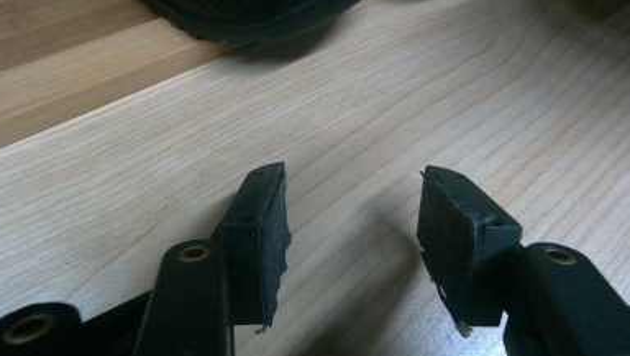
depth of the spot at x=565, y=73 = 6.0 inches
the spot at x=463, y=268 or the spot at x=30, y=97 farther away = the spot at x=30, y=97
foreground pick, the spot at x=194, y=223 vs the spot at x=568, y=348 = the spot at x=568, y=348
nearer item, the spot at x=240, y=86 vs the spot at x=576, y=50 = the spot at x=240, y=86
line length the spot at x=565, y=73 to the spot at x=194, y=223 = 6.5 inches
